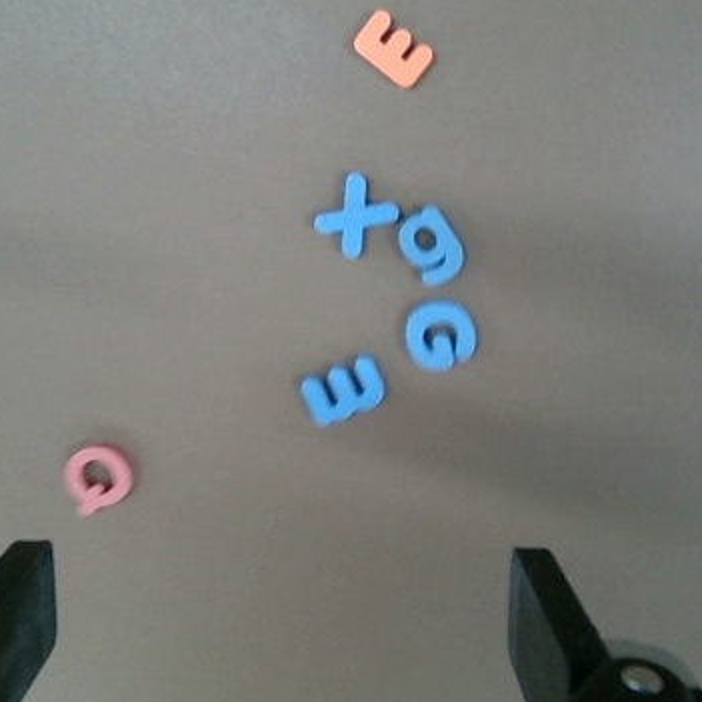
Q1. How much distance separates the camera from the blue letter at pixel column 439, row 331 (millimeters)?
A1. About 366 millimeters

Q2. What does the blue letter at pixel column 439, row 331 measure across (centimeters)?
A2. About 3.2 centimeters

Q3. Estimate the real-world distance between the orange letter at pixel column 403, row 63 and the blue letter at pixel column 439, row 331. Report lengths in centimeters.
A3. About 12.3 centimeters

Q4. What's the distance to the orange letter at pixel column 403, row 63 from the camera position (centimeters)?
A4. About 33.7 centimeters

